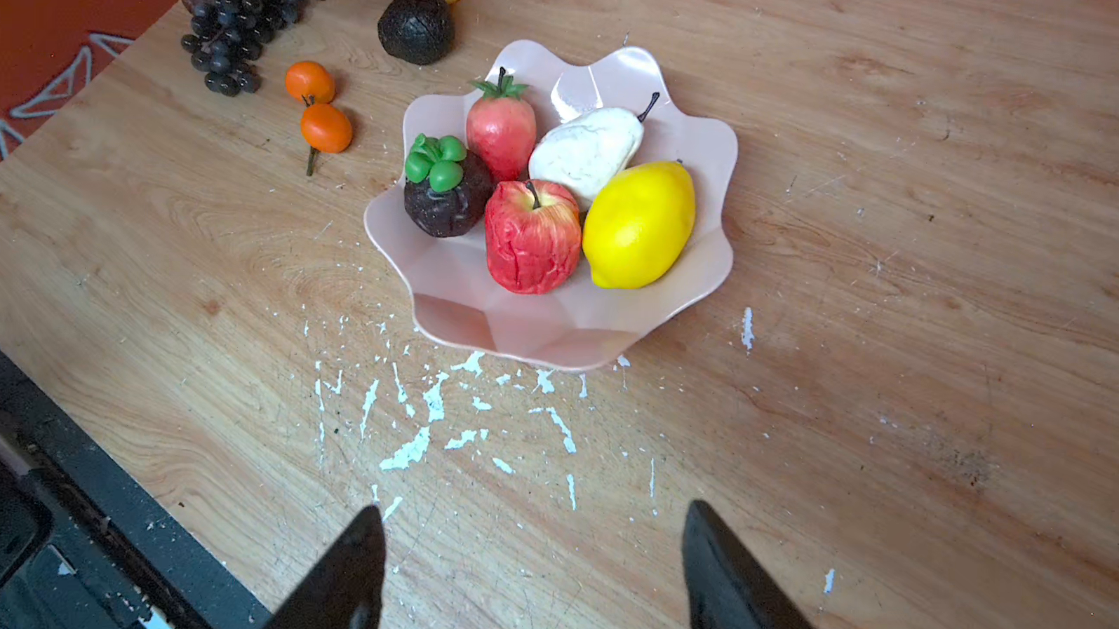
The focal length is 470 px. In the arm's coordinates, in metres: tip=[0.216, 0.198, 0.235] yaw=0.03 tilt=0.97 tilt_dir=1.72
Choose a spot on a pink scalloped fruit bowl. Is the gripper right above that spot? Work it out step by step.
Pink scalloped fruit bowl: pixel (532, 331)
Where the gripper would land: (593, 525)
Error right in the image ≈ -0.030 m
Error up in the image ≈ 0.106 m
Image right, in the arm's axes = (cos(yaw), sin(yaw)) = (cos(0.03), sin(0.03)) = (1.000, 0.030)
Image up, in the arm's axes = (-sin(yaw), cos(yaw)) = (-0.030, 1.000)
Move = error right × image right + error up × image up = -0.030 × (1.000, 0.030) + 0.106 × (-0.030, 1.000) = (-0.033, 0.105) m
Target = tip + move = (0.216, 0.198) + (-0.033, 0.105) = (0.183, 0.303) m
Length of the move = √((-0.033)² + 0.105²) = 0.110 m
Lined up (within 0.02 m)? 0.110 ≥ 0.02, so no
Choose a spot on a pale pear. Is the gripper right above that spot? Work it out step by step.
Pale pear: pixel (588, 151)
Where the gripper would land: (593, 525)
Error right in the image ≈ 0.015 m
Error up in the image ≈ 0.212 m
Image right, in the arm's axes = (cos(yaw), sin(yaw)) = (cos(0.03), sin(0.03)) = (1.000, 0.030)
Image up, in the arm's axes = (-sin(yaw), cos(yaw)) = (-0.030, 1.000)
Move = error right × image right + error up × image up = 0.015 × (1.000, 0.030) + 0.212 × (-0.030, 1.000) = (0.009, 0.212) m
Target = tip + move = (0.216, 0.198) + (0.009, 0.212) = (0.225, 0.410) m
Length of the move = √(0.009² + 0.212²) = 0.212 m
Lined up (within 0.02 m)? 0.212 ≥ 0.02, so no
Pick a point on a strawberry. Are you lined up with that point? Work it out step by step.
Strawberry: pixel (501, 131)
Where the gripper would land: (593, 525)
Error right in the image ≈ -0.045 m
Error up in the image ≈ 0.232 m
Image right, in the arm's axes = (cos(yaw), sin(yaw)) = (cos(0.03), sin(0.03)) = (1.000, 0.030)
Image up, in the arm's axes = (-sin(yaw), cos(yaw)) = (-0.030, 1.000)
Move = error right × image right + error up × image up = -0.045 × (1.000, 0.030) + 0.232 × (-0.030, 1.000) = (-0.052, 0.231) m
Target = tip + move = (0.216, 0.198) + (-0.052, 0.231) = (0.164, 0.429) m
Length of the move = √((-0.052)² + 0.231²) = 0.237 m
Lined up (within 0.02 m)? 0.237 ≥ 0.02, so no
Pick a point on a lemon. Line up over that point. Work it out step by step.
Lemon: pixel (638, 226)
Where the gripper would land: (593, 525)
Error right in the image ≈ 0.042 m
Error up in the image ≈ 0.151 m
Image right, in the arm's axes = (cos(yaw), sin(yaw)) = (cos(0.03), sin(0.03)) = (1.000, 0.030)
Image up, in the arm's axes = (-sin(yaw), cos(yaw)) = (-0.030, 1.000)
Move = error right × image right + error up × image up = 0.042 × (1.000, 0.030) + 0.151 × (-0.030, 1.000) = (0.037, 0.152) m
Target = tip + move = (0.216, 0.198) + (0.037, 0.152) = (0.253, 0.350) m
Length of the move = √(0.037² + 0.152²) = 0.156 m
Lined up to begin with (within 0.02 m)? 0.156 ≥ 0.02, so no
